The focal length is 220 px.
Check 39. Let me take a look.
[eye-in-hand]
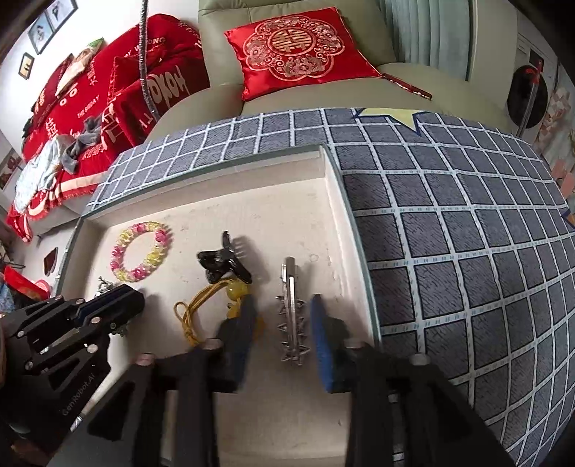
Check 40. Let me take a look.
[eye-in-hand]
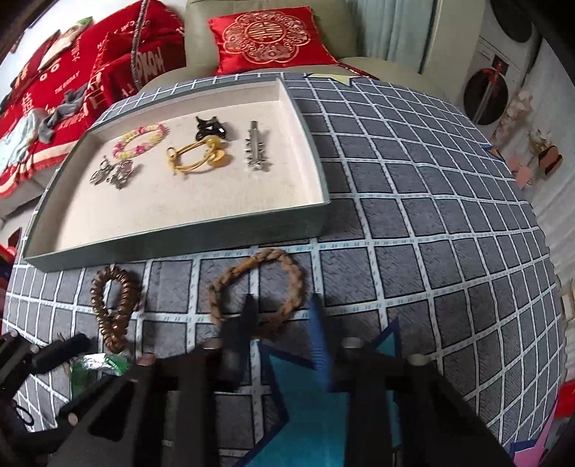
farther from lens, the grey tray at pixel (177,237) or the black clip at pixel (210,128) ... the black clip
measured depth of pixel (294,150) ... 19.3 centimeters
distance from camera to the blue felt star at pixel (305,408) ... 9.5 centimeters
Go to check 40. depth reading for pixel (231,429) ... 8.6 centimeters
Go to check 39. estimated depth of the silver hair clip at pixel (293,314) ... 12.3 centimeters
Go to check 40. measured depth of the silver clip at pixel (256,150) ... 18.5 centimeters
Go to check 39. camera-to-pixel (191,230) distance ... 17.7 centimeters
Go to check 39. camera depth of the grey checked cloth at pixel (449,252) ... 13.2 centimeters
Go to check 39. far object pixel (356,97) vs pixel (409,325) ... pixel (356,97)
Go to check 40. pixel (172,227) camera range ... 11.2 centimeters
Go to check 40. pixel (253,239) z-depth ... 13.8 centimeters
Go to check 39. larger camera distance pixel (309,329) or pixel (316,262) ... pixel (316,262)
